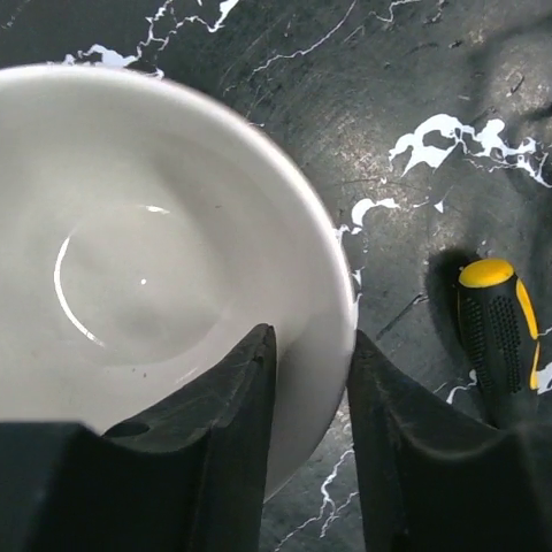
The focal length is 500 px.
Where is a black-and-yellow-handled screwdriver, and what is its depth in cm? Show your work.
Location: (496, 315)
Edge pixels: (466, 352), (537, 330)
Span in pixels = √((537 - 466)² + (352 - 330)²) = 74 px
Real span ≈ 2.5 cm
Depth = focal length · real span / span in pixels = 500 · 2.5 / 74 = 16.9 cm
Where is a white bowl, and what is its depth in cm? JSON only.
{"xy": [83, 227], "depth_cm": 15.1}
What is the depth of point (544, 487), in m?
0.031
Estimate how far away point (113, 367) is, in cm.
16.1
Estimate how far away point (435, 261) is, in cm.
18.3
